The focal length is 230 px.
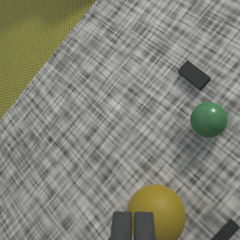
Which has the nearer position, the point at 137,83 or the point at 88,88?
the point at 137,83

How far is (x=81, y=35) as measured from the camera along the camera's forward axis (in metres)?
0.404

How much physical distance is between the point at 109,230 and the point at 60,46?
1.011 feet

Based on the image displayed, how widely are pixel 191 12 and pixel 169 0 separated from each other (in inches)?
1.64

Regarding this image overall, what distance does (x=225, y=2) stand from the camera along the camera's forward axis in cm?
31.6

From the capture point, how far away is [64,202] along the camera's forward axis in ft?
1.139

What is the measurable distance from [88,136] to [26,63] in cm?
151.4

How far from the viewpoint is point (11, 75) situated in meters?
1.712

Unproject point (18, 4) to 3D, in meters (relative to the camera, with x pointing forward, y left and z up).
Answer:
(1.855, 0.782, 0.896)

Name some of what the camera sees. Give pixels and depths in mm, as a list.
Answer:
- block (193, 75): 301 mm
- ball (162, 210): 232 mm
- plug (227, 231): 254 mm

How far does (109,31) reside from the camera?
15.08 inches

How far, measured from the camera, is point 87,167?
34.5 centimetres

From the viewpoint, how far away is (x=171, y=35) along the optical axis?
1.108 ft

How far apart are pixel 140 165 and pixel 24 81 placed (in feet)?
5.033

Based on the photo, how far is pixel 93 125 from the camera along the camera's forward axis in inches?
14.01

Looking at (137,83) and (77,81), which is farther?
(77,81)

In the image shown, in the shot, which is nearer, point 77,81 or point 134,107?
point 134,107

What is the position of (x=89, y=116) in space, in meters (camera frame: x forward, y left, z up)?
(0.363, 0.046, 0.006)
